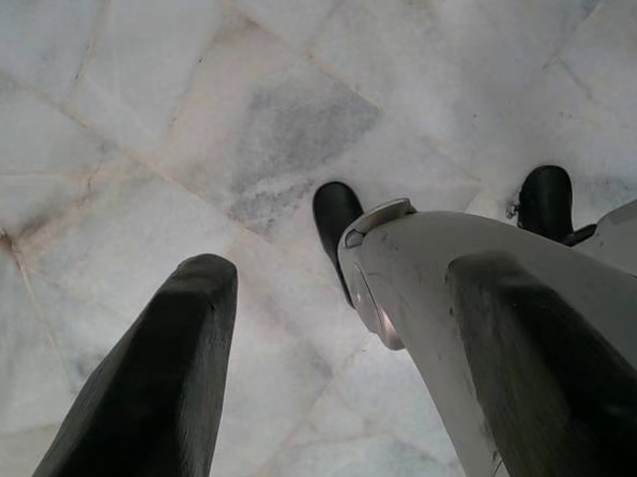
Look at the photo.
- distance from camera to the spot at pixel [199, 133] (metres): 0.611
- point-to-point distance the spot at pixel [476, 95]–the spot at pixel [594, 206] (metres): 0.237
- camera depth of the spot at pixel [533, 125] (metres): 0.613
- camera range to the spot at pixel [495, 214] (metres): 0.634
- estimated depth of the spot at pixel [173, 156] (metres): 0.617
